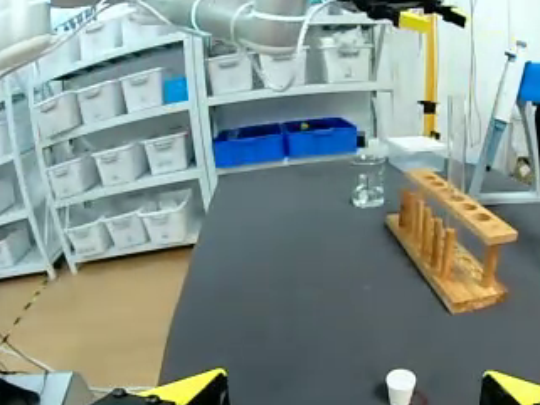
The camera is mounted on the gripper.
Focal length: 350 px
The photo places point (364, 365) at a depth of twenty-seven centimetres.
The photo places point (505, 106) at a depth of forty-five centimetres.
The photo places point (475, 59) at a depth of two hundred forty centimetres.
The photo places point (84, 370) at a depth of one hundred thirty-six centimetres.
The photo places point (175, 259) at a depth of two hundred twenty-three centimetres.
